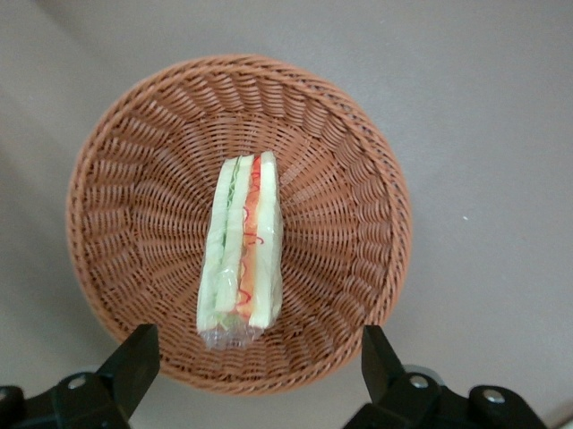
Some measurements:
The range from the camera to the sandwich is 243mm.
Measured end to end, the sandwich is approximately 151mm.
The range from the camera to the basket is 314mm.
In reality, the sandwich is 55mm wide.
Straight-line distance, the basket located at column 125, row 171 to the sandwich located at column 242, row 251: 151mm.
